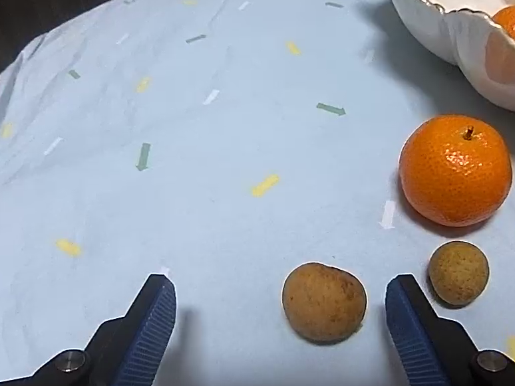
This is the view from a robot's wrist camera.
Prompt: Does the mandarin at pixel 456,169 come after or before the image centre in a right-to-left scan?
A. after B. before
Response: B

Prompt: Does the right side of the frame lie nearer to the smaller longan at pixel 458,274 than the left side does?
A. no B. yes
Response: B

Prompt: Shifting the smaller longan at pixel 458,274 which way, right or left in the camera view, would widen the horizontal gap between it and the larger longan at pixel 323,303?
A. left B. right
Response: B

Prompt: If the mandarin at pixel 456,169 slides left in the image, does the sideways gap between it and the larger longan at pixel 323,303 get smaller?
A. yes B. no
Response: A

